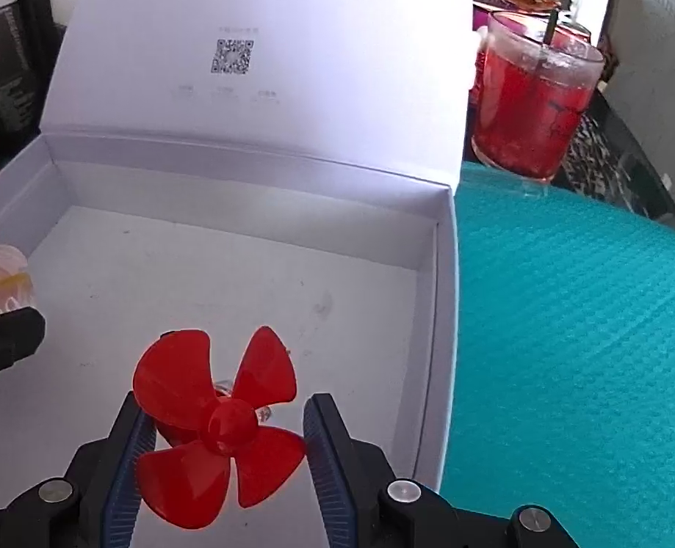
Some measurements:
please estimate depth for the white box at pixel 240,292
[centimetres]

I'd say 21.2 cm.

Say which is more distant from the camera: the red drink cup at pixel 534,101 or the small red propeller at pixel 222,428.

My answer is the red drink cup.

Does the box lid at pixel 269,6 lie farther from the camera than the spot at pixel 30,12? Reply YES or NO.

NO

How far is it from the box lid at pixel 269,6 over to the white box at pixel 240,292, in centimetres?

Close to 14.3 cm.

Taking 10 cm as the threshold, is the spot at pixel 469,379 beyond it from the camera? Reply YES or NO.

YES

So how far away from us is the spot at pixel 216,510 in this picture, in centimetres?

It's 9.2 cm away.

